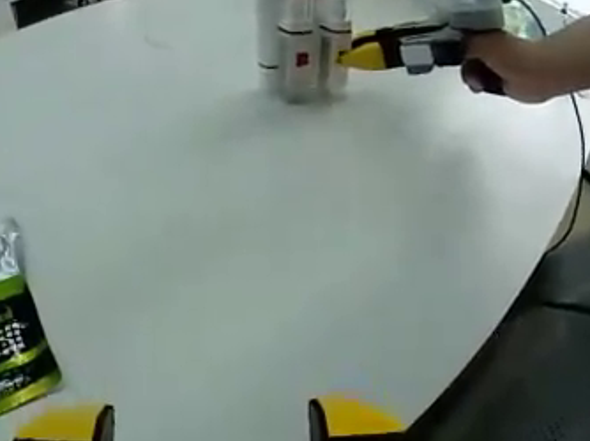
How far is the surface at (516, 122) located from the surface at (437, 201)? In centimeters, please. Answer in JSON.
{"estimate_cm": 27.2}
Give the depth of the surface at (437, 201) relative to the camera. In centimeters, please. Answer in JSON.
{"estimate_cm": 29.8}
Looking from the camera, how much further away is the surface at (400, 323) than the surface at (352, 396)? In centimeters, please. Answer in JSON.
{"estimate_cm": 3.4}
